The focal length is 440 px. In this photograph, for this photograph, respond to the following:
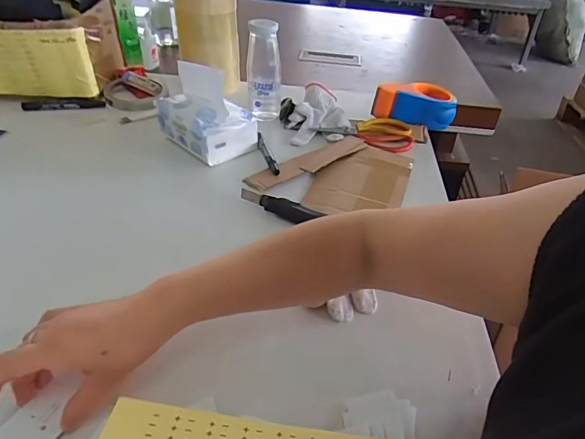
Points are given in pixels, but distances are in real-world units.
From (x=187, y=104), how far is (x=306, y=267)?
0.424 metres

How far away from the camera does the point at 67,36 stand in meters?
0.775

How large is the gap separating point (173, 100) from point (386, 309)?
48.5 centimetres

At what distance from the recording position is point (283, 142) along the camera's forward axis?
760 millimetres

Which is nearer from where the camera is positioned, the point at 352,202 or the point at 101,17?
the point at 352,202

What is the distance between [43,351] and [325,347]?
9.59 inches

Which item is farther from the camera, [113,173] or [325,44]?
[325,44]

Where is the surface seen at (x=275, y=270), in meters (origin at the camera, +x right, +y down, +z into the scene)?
(-0.014, 0.046, 0.397)

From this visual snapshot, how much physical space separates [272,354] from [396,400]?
0.129 meters

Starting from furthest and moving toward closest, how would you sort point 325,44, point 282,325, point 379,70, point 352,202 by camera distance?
point 325,44 → point 379,70 → point 352,202 → point 282,325

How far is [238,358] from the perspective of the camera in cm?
43.3

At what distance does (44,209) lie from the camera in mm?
675

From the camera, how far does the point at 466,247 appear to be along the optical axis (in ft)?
1.151

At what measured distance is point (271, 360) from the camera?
1.428 ft

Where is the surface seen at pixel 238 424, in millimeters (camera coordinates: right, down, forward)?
(-40, 154, 327)

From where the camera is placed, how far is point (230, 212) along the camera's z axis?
24.72 inches

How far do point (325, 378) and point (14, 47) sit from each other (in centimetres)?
73.6

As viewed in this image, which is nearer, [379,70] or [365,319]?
[365,319]

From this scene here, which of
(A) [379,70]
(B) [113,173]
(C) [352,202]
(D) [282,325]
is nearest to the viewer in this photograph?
(D) [282,325]

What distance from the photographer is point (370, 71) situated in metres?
1.094

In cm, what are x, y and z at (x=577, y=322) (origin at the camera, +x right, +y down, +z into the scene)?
(16.1, 5.8, 23.2)

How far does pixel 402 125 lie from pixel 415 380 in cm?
51.2

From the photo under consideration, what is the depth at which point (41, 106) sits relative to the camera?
82.2cm
